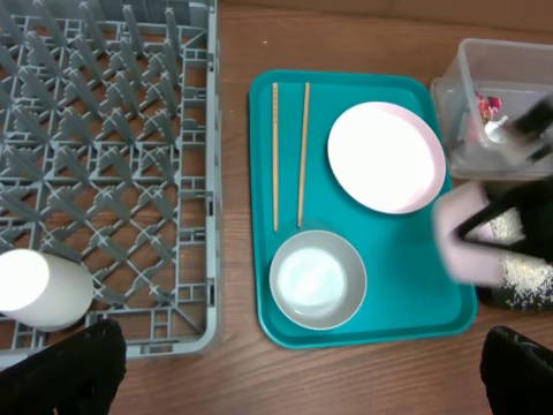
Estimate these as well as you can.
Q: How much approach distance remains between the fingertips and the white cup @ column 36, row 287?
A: Approximately 19.6 centimetres
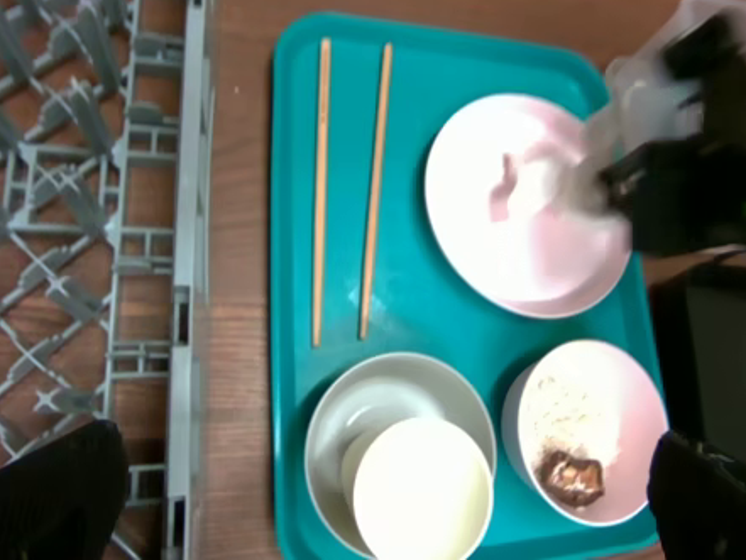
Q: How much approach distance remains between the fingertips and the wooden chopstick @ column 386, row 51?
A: Approximately 40.6 centimetres
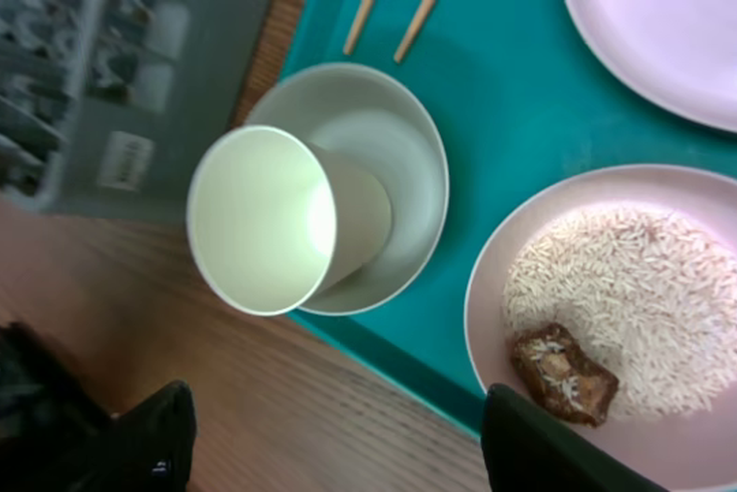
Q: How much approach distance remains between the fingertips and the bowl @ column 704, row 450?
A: Approximately 4.8 centimetres
